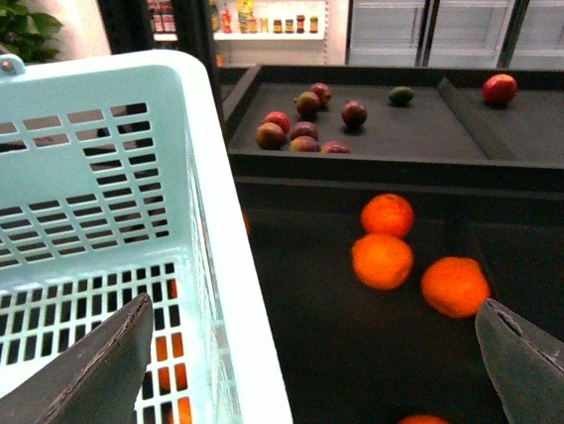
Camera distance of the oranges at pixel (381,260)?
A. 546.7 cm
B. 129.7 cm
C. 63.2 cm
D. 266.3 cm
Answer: C
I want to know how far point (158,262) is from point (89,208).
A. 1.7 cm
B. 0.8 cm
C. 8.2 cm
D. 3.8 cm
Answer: C
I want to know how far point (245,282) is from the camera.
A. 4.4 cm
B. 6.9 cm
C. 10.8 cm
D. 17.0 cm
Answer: D
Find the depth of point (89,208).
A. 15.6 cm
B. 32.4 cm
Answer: B
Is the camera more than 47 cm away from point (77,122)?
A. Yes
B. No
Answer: B
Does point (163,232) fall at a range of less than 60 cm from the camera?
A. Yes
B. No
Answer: A
